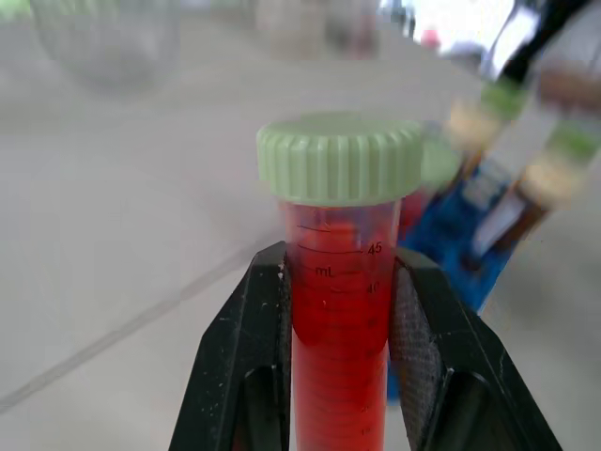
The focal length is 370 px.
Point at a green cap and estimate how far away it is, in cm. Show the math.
Pixel: (322, 159)
Edge pixels: (258, 159), (422, 159)
Span in the image = 422 - 258 = 164 px
Real span: about 3.3 cm
Distance = focal length * real span / span in the image = 370 * 3.3 / 164 = 7.4 cm
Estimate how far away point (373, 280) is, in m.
0.082
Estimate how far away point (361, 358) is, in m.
0.089
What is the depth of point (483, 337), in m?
0.064
